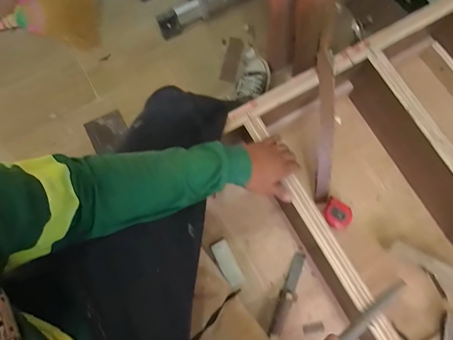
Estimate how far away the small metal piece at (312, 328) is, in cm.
66.1
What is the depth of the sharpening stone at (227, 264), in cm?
69.5
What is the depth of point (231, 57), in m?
1.073
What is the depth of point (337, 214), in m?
0.654
